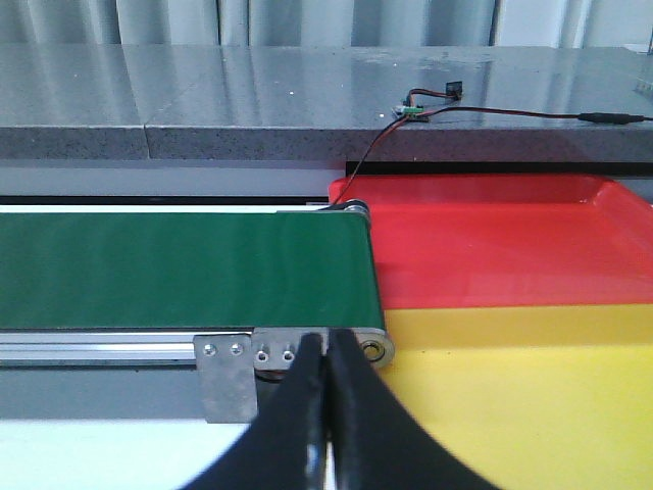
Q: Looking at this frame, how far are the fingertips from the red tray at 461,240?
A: 16.5 inches
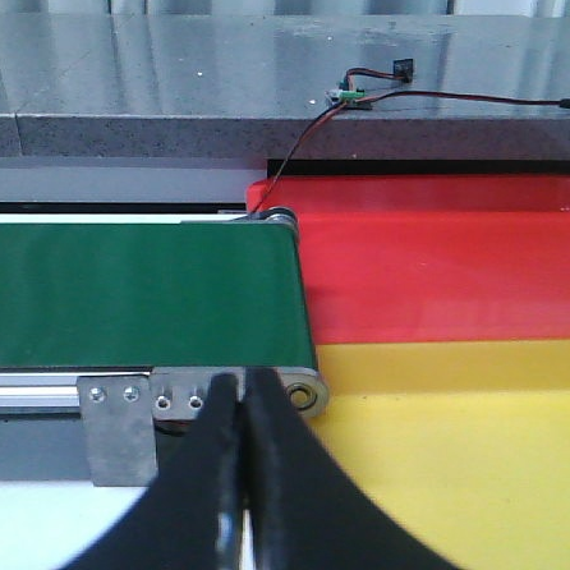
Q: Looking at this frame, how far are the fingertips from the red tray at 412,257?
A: 16.6 inches
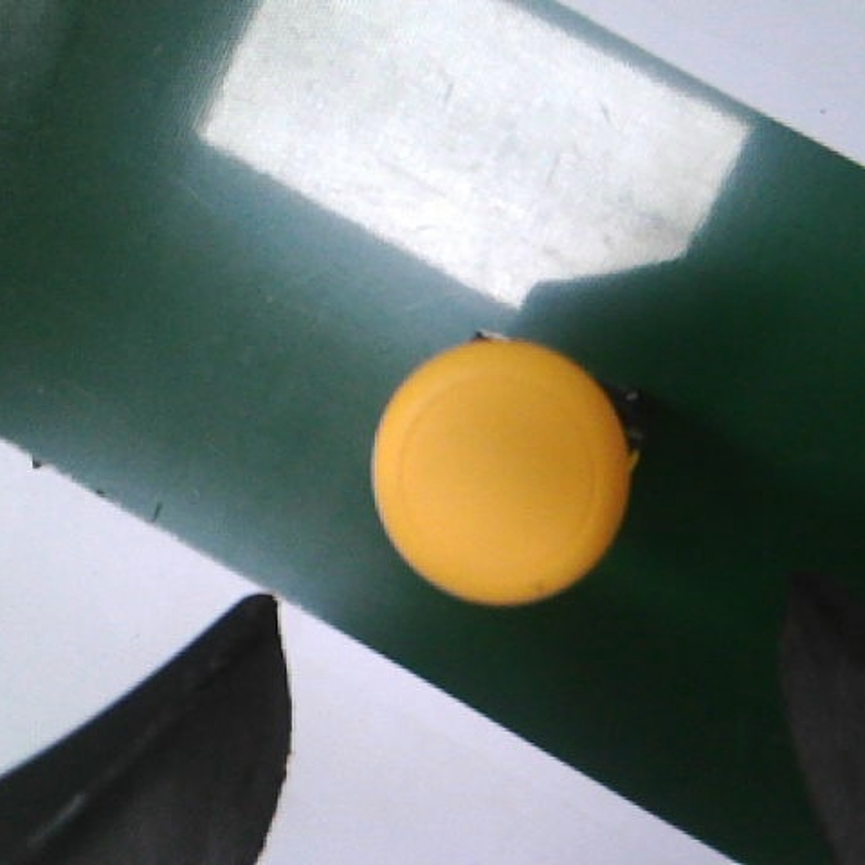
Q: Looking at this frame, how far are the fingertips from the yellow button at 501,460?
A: 1.0 inches
